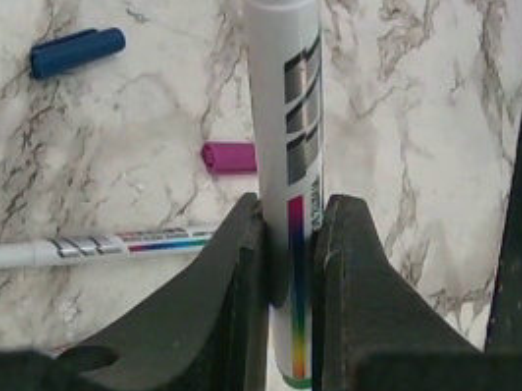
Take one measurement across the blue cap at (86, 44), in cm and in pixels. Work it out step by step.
True size ≈ 4.0 cm
Edge pixels: (30, 65), (121, 32)
Apparent size = sqrt((121 - 30)^2 + (65 - 32)^2) = 97 px
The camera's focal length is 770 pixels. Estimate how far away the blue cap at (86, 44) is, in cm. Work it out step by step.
Distance = focal length * true size / apparent size = 770 * 4.0 / 97 = 31.8 cm
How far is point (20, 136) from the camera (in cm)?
29.3
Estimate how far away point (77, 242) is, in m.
0.284
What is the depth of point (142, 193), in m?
0.318
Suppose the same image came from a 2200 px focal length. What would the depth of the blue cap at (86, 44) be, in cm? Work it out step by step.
Distance = focal length * true size / apparent size = 2200 * 4.0 / 97 = 90.7 cm
